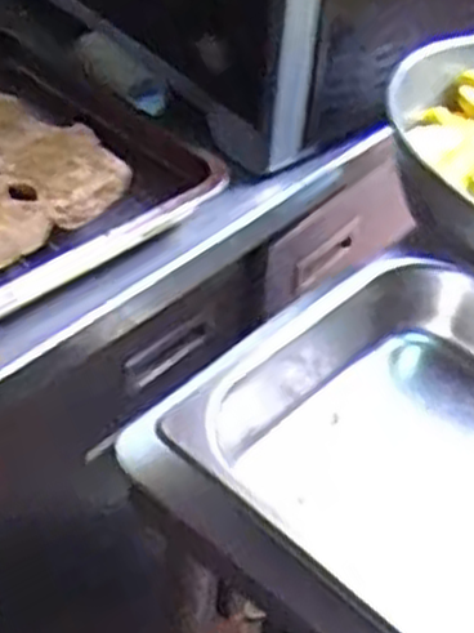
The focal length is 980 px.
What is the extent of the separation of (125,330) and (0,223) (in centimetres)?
12.5

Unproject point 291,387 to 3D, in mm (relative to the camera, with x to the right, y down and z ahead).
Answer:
(36, 45, 644)

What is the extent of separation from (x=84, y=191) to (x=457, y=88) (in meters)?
0.34

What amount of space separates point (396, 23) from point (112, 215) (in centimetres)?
31.8

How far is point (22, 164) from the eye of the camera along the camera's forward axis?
0.74 meters

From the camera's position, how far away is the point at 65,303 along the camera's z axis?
2.353ft

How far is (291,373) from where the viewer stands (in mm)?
645

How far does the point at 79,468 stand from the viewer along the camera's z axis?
0.87 meters

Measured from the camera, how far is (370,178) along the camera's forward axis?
0.99 meters

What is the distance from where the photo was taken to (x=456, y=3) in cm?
86.2

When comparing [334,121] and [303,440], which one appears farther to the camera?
[334,121]

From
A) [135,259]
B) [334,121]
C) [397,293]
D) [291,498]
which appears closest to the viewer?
[291,498]

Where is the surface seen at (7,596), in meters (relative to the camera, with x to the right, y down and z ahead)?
(-0.194, 0.235, 0.874)

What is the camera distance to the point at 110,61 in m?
1.04

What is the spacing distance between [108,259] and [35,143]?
11.4 centimetres

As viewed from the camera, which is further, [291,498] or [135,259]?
[135,259]

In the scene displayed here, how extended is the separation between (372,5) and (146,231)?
0.28 metres

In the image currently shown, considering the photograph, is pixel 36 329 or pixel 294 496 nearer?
pixel 294 496

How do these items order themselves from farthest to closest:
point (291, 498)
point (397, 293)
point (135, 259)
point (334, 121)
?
1. point (334, 121)
2. point (135, 259)
3. point (397, 293)
4. point (291, 498)

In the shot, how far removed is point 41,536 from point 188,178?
0.35 m

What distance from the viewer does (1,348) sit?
0.69 meters

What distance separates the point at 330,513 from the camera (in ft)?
2.03

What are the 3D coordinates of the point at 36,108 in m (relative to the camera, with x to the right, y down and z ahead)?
(-0.163, -0.169, 0.792)
